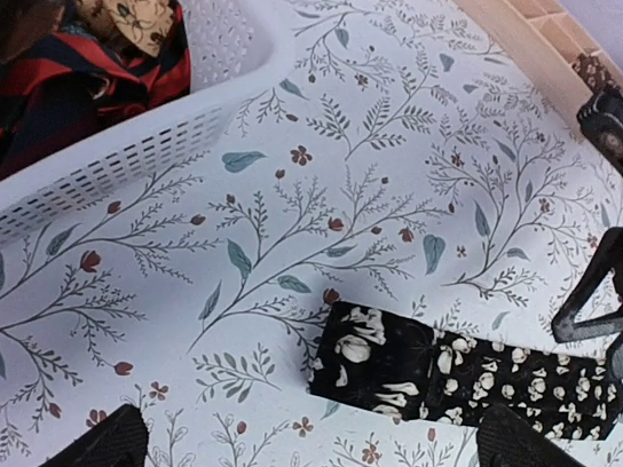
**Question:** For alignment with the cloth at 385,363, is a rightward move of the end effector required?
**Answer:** Yep.

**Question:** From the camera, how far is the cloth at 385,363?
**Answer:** 19.8 centimeters.

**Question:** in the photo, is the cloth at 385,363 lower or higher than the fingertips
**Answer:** Higher.

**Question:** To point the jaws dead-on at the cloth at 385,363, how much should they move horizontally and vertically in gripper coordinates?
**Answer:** Right 3.9 centimeters, then down 6.0 centimeters.

